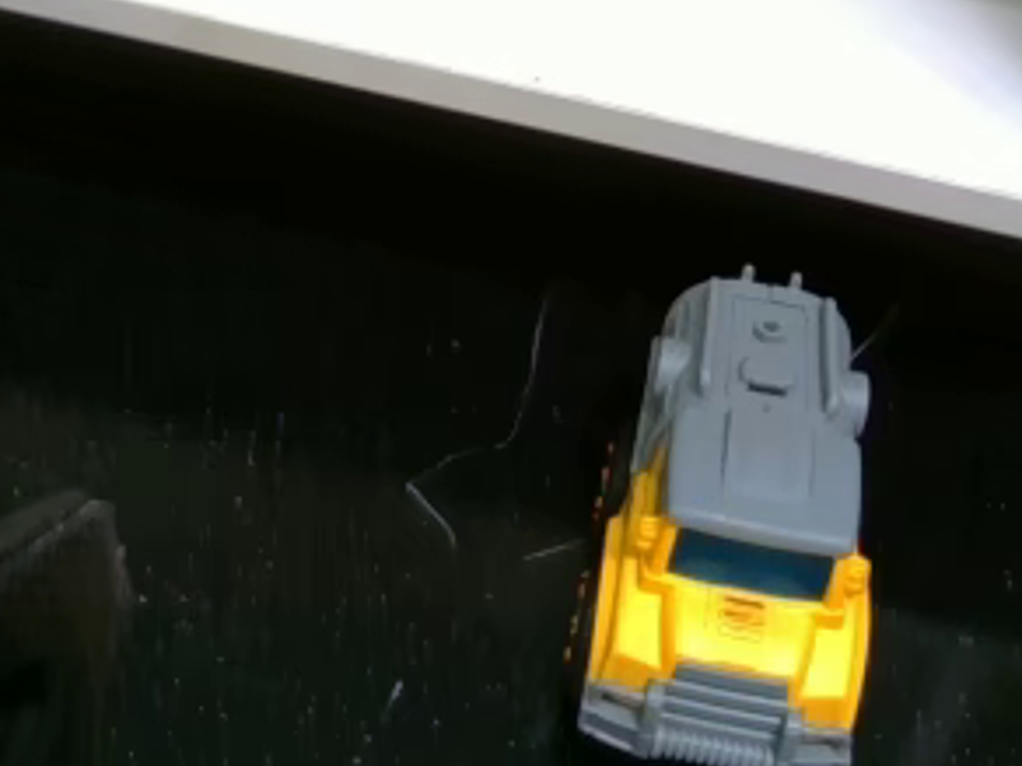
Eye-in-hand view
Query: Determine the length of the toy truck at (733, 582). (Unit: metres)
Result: 0.107 metres.
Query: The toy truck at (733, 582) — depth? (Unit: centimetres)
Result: 22.6 centimetres.
